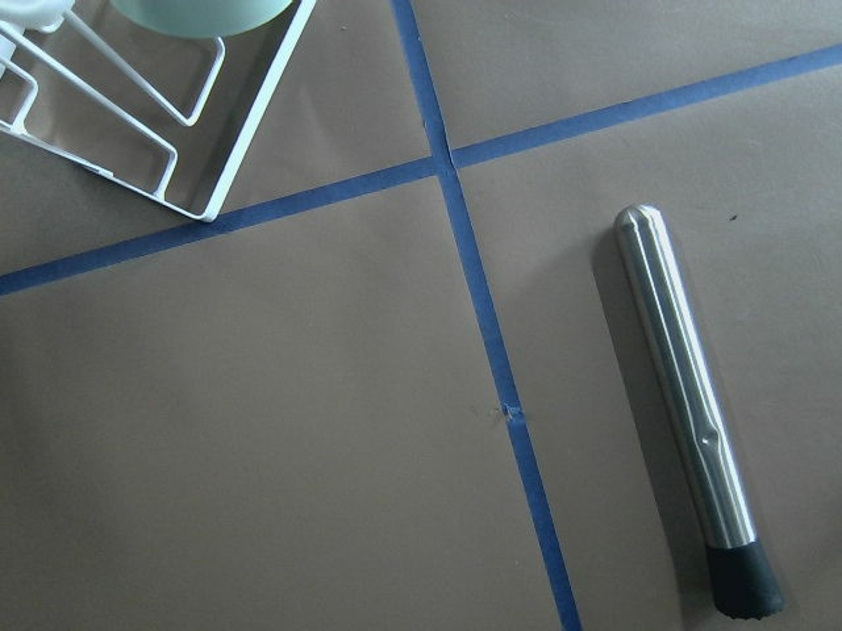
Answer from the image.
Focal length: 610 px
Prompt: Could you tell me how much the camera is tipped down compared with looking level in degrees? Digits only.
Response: 89

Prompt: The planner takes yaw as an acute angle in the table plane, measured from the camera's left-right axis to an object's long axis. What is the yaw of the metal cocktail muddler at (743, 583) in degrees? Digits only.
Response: 73

